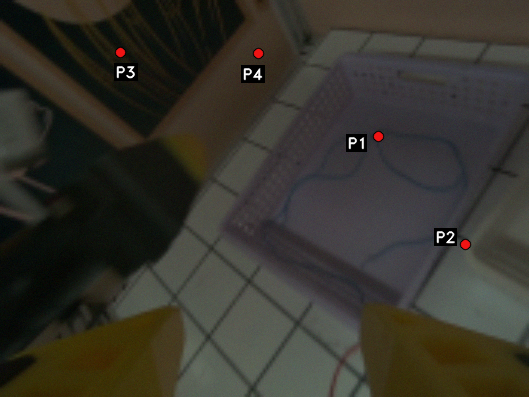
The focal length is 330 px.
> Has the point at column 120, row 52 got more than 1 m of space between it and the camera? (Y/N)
N
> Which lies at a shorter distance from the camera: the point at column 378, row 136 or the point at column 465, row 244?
point at column 465, row 244
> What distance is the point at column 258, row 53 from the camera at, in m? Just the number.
0.684
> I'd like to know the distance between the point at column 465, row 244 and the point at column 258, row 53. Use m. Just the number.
0.535
